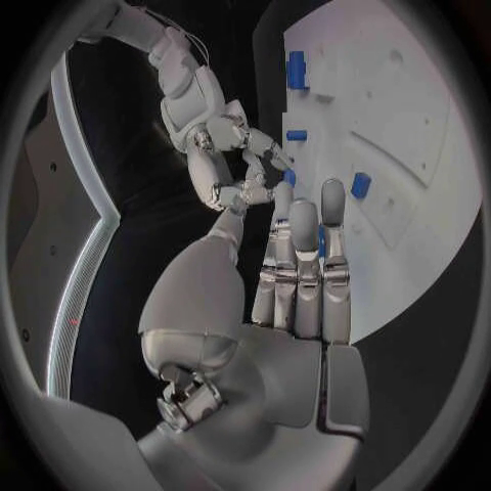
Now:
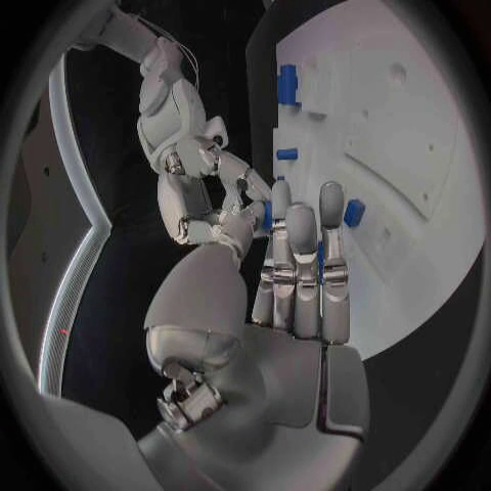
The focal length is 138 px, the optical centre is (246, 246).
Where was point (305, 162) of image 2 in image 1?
[314, 142]
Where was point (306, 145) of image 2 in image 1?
[314, 126]
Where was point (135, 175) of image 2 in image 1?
[142, 165]
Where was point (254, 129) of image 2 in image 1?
[261, 114]
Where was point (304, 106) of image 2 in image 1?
[312, 90]
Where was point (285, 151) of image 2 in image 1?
[295, 133]
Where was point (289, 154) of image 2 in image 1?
[299, 136]
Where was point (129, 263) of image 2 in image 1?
[138, 251]
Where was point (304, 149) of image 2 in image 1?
[313, 130]
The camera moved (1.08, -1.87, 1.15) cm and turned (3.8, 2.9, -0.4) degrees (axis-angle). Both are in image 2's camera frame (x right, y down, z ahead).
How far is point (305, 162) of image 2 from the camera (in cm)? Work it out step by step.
Match in image 1: (314, 142)
Lens distortion: too large to triangulate
Depth ≈ 21.2 cm
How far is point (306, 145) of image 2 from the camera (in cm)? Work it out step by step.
Match in image 1: (314, 126)
Lens distortion: too large to triangulate
Depth ≈ 20.1 cm
